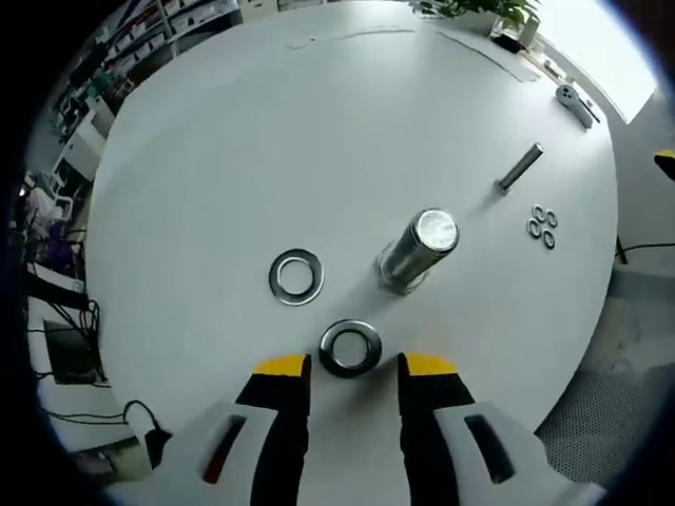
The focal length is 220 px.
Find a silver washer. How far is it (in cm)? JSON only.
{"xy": [293, 255], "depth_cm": 14.2}
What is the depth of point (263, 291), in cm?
13.5
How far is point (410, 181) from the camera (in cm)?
15.9
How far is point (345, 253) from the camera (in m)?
0.142
